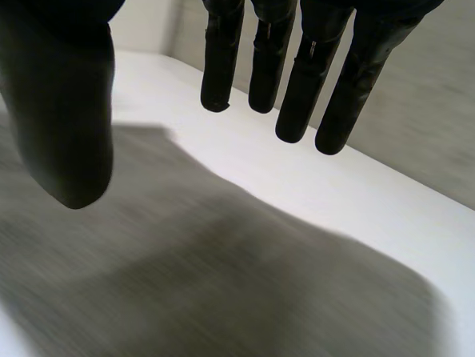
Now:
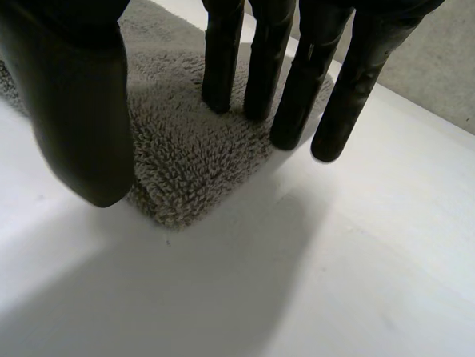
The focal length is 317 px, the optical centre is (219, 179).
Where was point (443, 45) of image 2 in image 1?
out of view
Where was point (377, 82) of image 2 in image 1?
[447, 196]
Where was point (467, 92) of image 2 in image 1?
out of view
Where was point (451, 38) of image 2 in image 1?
out of view
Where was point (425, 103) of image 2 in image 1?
out of view
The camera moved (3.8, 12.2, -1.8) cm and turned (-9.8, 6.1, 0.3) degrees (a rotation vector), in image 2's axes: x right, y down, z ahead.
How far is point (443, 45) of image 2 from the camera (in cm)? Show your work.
In image 1: out of view, so can't triangulate
Depth ~ 55.7 cm
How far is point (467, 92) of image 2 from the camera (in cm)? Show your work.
In image 1: out of view, so can't triangulate
Depth ~ 56.1 cm
